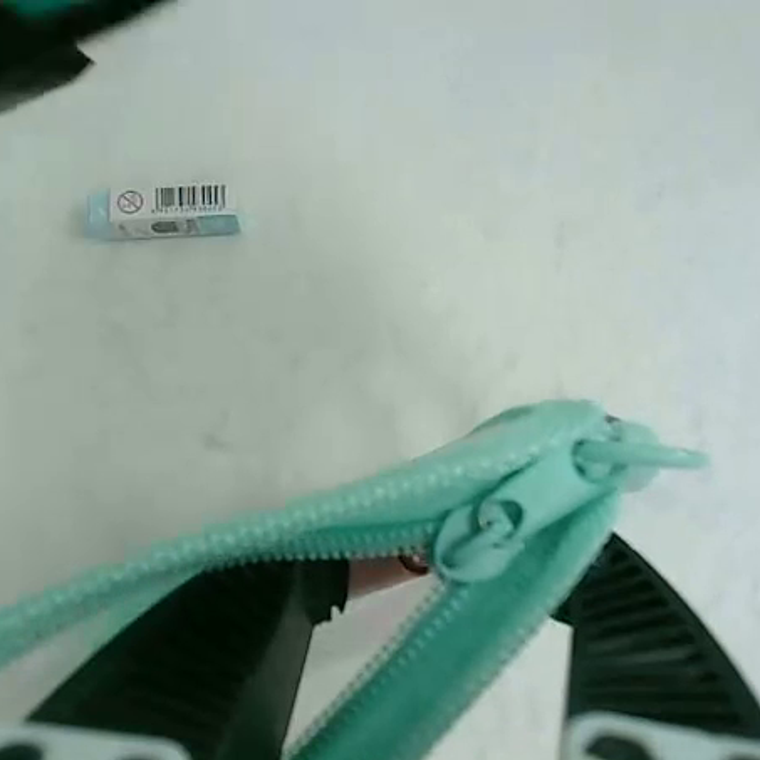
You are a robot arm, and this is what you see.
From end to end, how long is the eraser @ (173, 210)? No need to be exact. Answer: 2 inches
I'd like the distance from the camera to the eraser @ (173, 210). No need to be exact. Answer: 11 inches
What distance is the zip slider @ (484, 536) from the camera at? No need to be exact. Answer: 4 inches
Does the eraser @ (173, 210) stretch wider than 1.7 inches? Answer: no
